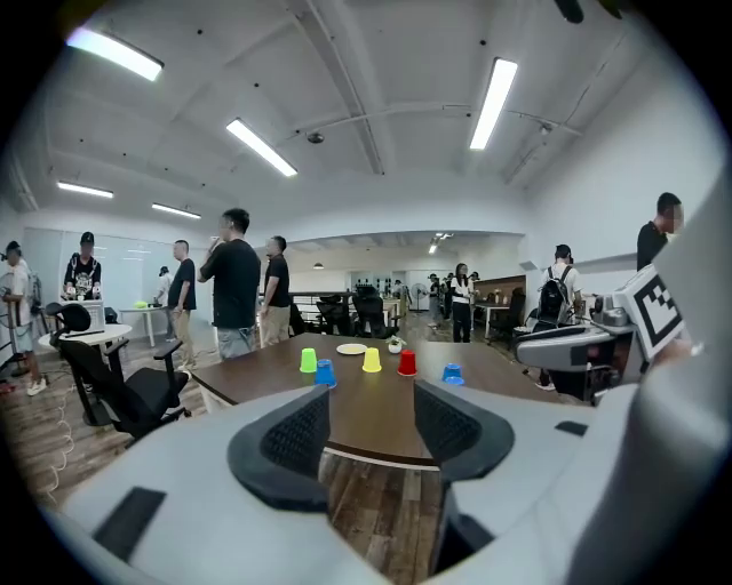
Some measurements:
**Question:** Is the point at [332, 186] less than 500 centimetres from the camera?
**Answer:** yes

**Question:** Tell me the depth offset from the point at [292, 155] to the point at [420, 305]. Give it in centimetres. Round it. Say it as you would aloud.
**Answer:** two hundred sixty-two centimetres

**Question:** For my depth test, please say which of the point at [359, 207] and the point at [373, 450] is the farther object.
**Answer:** the point at [359, 207]

**Question:** What's farther from the viewpoint: the point at [261, 224] or the point at [255, 278]?
**Answer:** the point at [261, 224]

**Question:** Between the point at [332, 186] and the point at [261, 224], what's the distance in centimetres? Round it. Say it as you would aloud.
**Answer:** two hundred six centimetres

